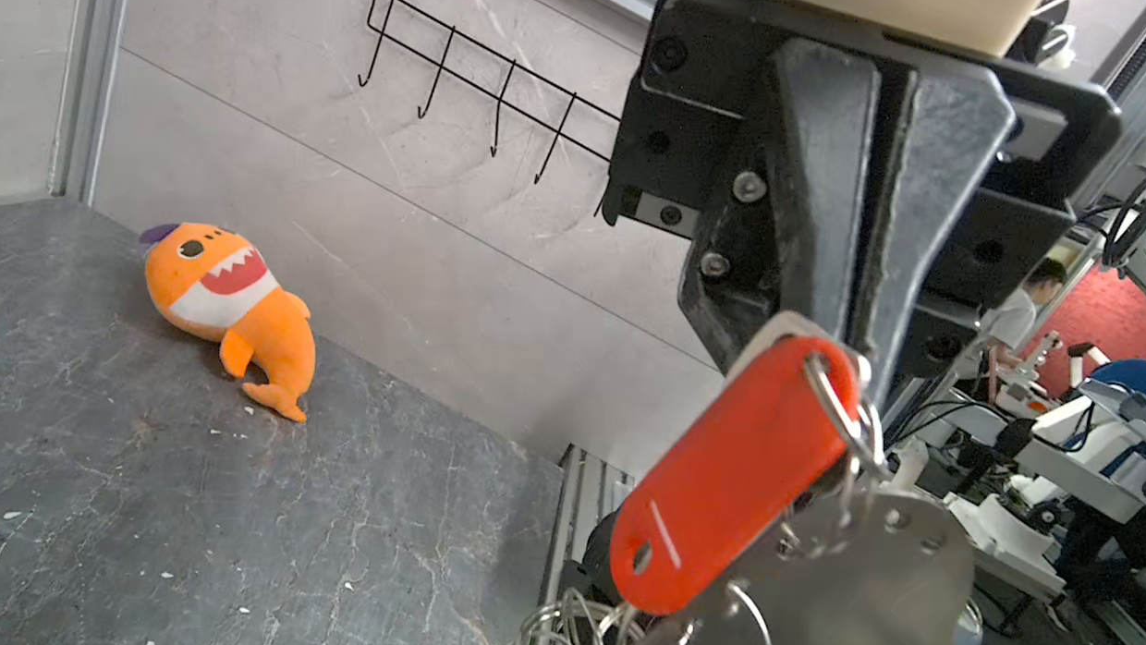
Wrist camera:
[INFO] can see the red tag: YES.
